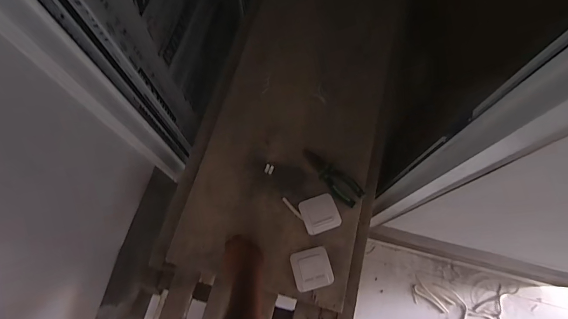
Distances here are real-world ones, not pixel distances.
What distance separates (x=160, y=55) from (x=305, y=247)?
20.77 inches

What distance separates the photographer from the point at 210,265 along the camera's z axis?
0.70 metres

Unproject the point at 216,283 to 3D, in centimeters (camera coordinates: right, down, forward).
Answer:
(-14.8, 27.1, 70.8)

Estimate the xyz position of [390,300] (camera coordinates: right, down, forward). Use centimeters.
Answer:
(41.2, 54.8, 125.0)

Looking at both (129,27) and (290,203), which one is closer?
(129,27)

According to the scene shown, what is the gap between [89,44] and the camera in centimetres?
55.2

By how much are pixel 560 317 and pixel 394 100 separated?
1.09 metres

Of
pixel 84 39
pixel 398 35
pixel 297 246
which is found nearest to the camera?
pixel 84 39

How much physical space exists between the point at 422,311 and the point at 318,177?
85.8cm

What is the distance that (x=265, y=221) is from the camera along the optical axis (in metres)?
0.72

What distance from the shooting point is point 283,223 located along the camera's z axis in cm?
72.1

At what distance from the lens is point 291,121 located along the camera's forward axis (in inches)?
32.29

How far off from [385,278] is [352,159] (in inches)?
28.72

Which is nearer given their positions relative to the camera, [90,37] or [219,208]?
[90,37]

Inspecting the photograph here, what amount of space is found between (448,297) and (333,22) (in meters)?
1.10

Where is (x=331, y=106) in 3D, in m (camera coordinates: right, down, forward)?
(0.120, -0.134, 0.822)

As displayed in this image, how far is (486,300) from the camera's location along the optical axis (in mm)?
1250

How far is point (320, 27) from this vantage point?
0.97 metres

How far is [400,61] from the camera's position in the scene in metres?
0.94

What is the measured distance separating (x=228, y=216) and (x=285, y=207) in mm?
131

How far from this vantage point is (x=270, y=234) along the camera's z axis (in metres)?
0.71

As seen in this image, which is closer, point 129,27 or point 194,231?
point 129,27

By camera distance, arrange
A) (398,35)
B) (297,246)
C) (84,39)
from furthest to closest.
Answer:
(398,35) > (297,246) > (84,39)
